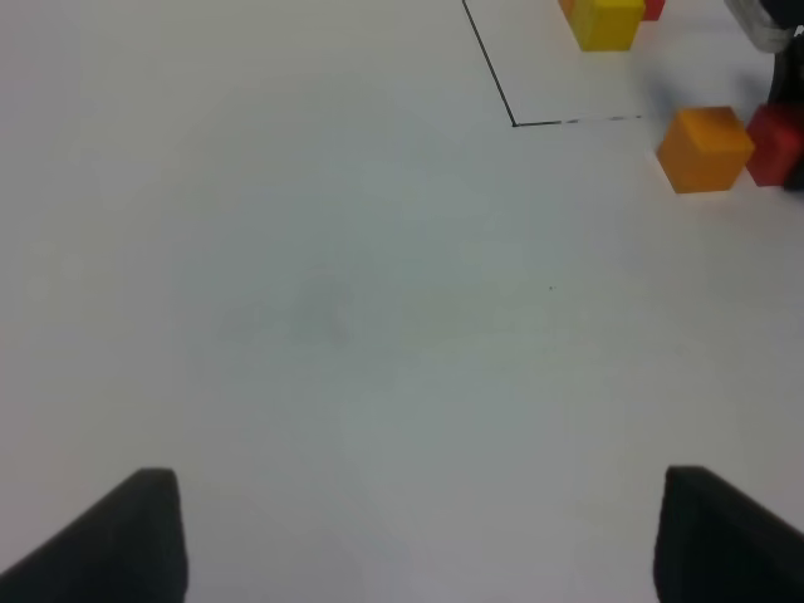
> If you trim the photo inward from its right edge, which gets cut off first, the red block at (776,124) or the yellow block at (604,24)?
the red block
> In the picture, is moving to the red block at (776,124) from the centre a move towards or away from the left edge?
away from
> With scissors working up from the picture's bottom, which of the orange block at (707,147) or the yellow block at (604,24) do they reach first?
the orange block
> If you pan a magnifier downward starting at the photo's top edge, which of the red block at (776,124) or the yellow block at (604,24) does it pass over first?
the yellow block
